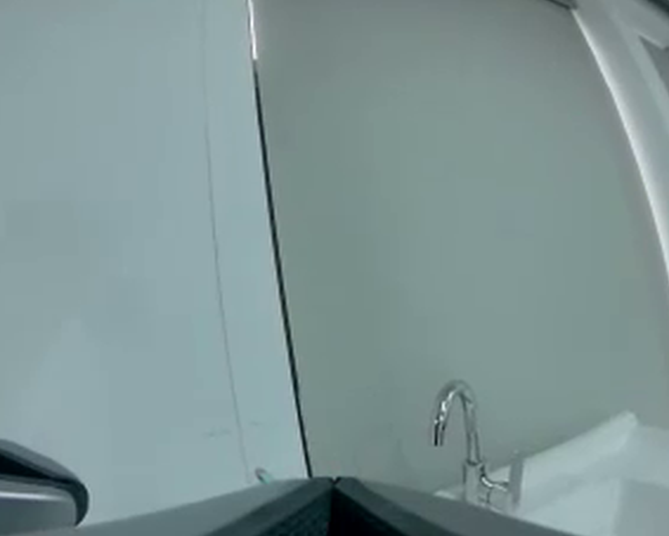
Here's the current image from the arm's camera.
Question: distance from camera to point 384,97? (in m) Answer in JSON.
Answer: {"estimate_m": 0.941}

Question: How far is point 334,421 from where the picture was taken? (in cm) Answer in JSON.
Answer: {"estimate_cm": 71.9}

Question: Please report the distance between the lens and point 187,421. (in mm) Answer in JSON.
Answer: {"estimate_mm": 495}

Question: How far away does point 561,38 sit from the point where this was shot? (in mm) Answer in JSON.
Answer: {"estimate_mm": 1278}

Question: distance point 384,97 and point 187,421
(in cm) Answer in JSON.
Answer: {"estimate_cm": 90.4}

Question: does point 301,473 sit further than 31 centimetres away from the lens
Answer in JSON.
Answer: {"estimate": true}

